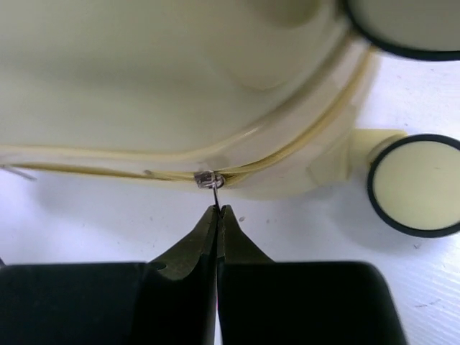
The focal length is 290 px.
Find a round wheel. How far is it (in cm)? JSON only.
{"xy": [413, 185], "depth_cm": 14.8}
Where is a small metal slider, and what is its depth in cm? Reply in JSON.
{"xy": [209, 179], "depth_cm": 14.2}
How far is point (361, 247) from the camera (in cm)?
19.6
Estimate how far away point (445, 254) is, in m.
0.172
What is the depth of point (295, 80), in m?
0.094
